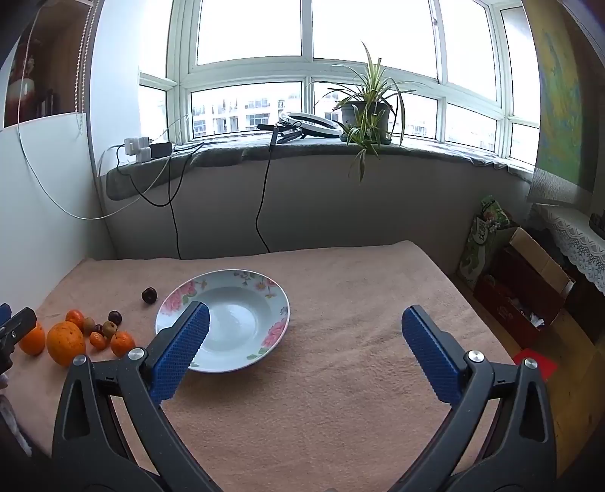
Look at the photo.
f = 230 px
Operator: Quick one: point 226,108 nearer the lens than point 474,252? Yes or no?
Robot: no
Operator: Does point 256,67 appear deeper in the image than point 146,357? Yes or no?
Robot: yes
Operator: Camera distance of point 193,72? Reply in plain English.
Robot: The estimated depth of point 193,72 from the camera is 931 millimeters.
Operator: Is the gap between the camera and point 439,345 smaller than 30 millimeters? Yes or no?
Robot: no
